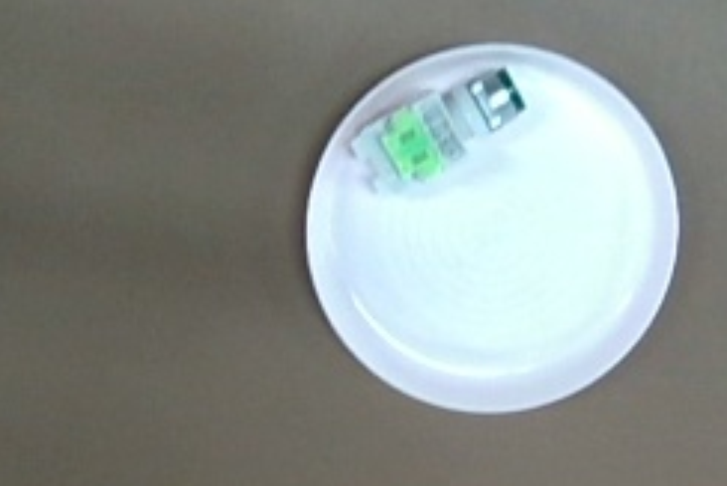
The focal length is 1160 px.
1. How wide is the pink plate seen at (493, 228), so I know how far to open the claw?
188 mm.
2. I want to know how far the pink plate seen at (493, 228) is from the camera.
587 mm.
